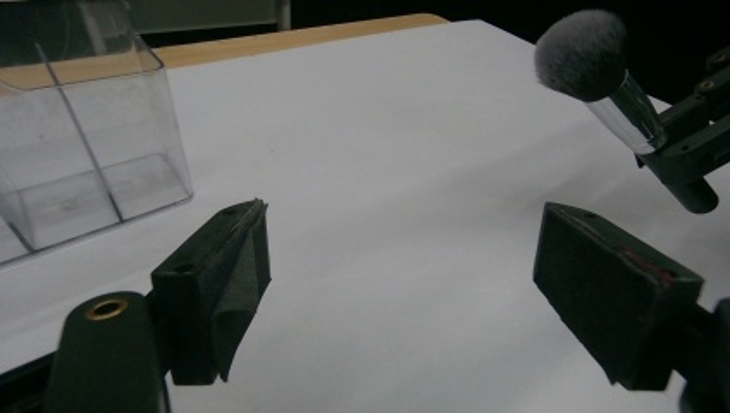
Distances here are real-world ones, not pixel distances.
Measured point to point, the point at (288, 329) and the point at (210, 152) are 6.0 inches apart.
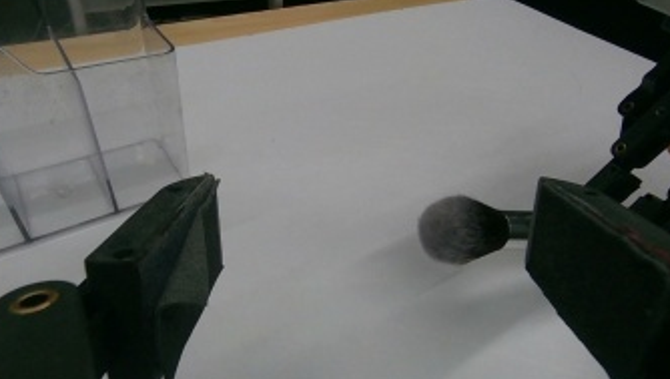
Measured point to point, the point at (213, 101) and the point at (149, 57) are 5.4 inches apart.
